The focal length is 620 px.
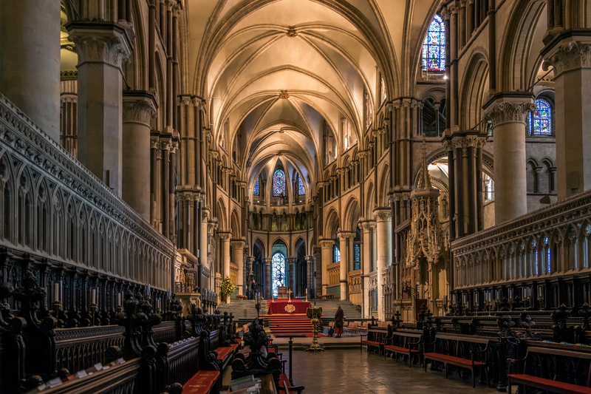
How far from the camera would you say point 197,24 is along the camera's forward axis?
2741 cm

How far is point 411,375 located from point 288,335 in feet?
7.86

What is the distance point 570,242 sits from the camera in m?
11.6

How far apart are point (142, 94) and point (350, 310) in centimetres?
2599

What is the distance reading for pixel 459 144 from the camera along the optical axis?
1952 centimetres

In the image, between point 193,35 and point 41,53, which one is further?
point 193,35

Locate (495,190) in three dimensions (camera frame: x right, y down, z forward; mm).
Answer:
(5315, -177, 16406)

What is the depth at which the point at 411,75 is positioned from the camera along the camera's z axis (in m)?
27.9

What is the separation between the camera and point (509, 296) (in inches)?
572

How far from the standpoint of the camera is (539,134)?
28281 millimetres

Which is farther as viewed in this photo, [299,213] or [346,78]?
[299,213]

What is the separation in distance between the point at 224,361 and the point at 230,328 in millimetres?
6211

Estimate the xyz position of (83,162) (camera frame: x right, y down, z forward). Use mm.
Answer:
(-3903, -625, 11336)

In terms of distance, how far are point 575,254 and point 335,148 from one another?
35567 mm

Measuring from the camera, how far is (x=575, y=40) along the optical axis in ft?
38.6

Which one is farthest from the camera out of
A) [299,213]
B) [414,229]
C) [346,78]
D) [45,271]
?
[299,213]

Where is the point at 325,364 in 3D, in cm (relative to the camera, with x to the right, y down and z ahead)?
(65, 360, 1330)

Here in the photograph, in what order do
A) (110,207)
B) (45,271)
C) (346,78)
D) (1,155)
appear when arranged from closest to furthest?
(1,155) → (45,271) → (110,207) → (346,78)

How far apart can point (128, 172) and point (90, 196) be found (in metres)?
5.15

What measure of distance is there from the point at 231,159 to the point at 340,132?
7935 millimetres

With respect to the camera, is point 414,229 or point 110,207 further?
point 414,229

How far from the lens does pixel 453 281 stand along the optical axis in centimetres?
1873

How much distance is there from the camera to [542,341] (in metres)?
7.42
